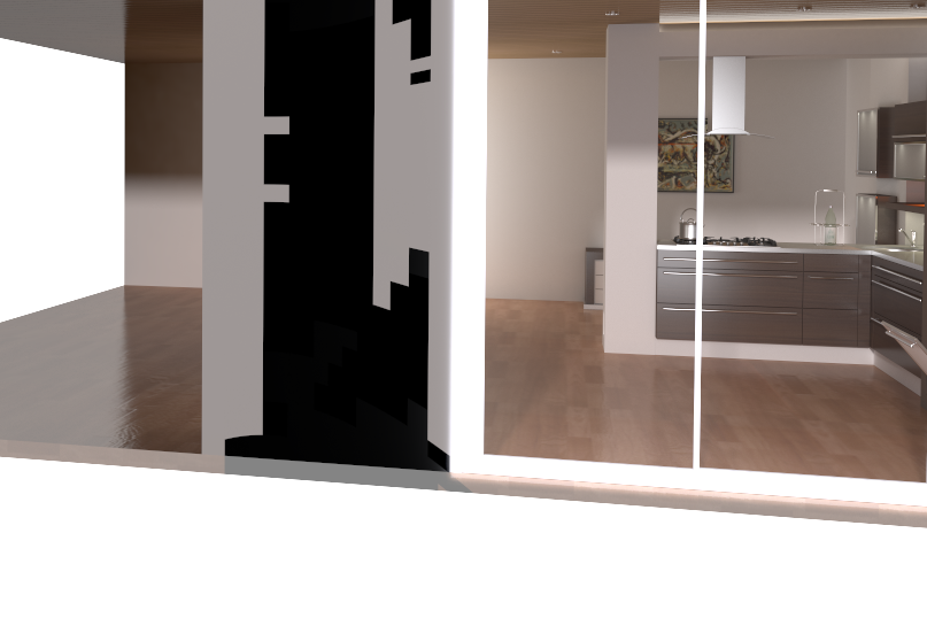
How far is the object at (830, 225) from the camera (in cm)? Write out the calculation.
Opposite edges: (830, 205), (829, 245)
Physical size ≈ 32.2 cm
Size in the image = sqrt((830 - 829)^2 + (245 - 205)^2) = 40 px
Focal length ≈ 1020 px
Distance = focal length * physical size / size in the image = 1020 * 32.2 / 40 = 821.1 cm
